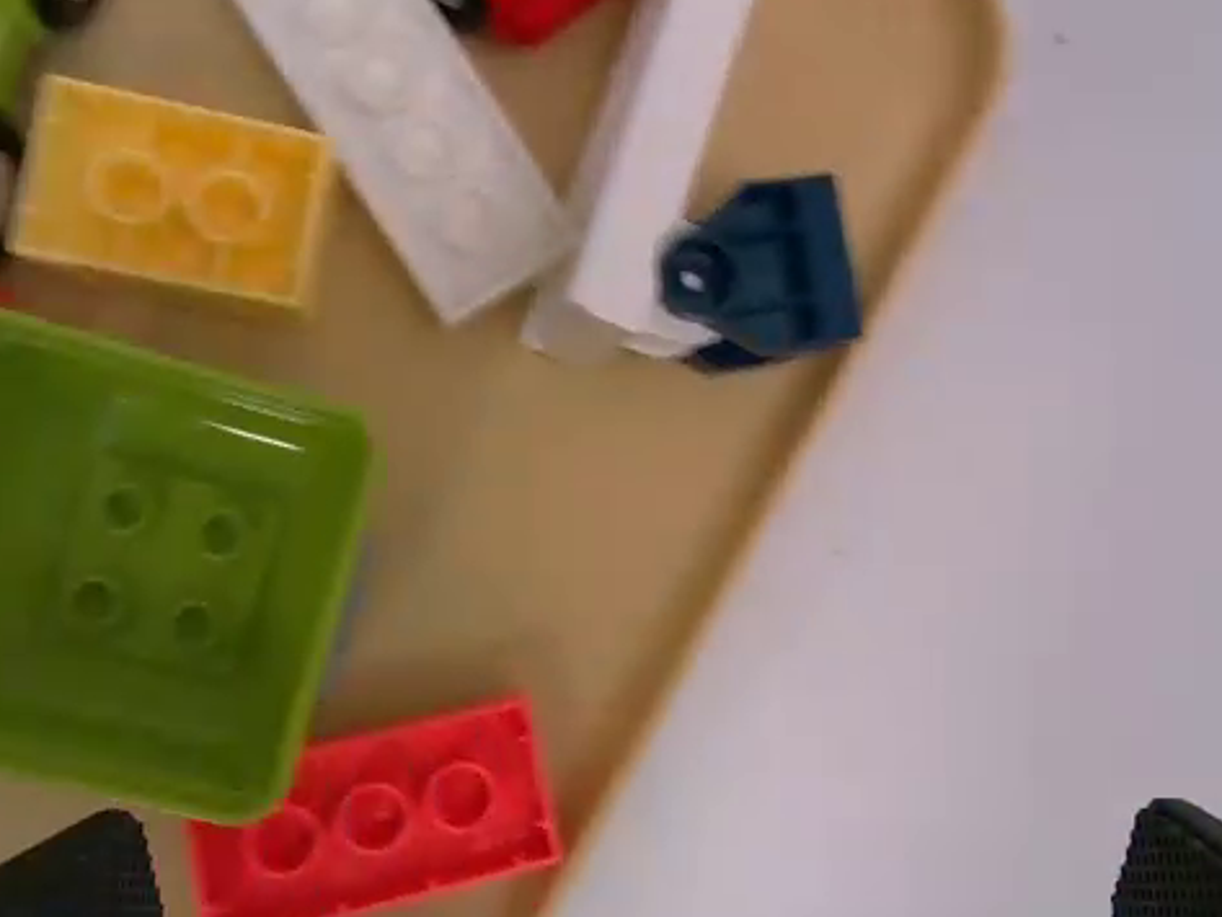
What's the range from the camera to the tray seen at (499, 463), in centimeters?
Its depth is about 20.6 centimeters.
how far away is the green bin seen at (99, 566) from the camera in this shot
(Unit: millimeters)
Maybe 159 millimeters.
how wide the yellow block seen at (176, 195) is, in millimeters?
Maybe 33 millimeters.
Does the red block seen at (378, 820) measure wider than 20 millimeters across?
yes
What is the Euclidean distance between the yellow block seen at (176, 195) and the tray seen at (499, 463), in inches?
About 3.0 inches.
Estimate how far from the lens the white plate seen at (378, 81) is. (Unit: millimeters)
192 millimeters, roughly.
